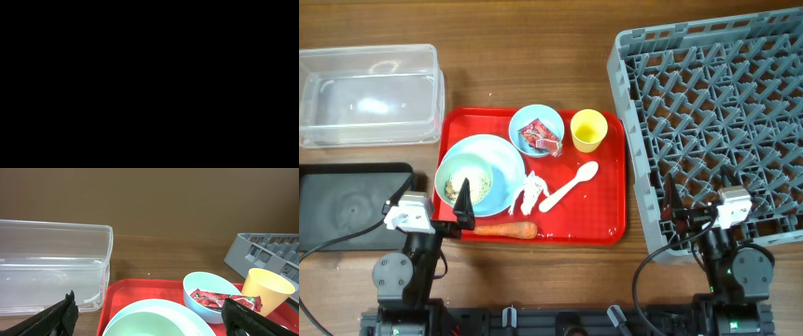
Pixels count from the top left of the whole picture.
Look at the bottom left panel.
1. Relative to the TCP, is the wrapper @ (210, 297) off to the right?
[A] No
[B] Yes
B
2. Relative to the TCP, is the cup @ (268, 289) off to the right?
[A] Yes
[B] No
A
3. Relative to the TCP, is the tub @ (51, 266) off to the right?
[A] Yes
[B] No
B
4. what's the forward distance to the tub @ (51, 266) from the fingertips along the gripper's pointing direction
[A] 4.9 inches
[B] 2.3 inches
A
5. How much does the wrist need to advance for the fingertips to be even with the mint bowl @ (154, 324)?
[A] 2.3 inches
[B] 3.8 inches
B
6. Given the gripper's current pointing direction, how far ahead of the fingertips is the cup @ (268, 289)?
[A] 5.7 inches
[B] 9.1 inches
A
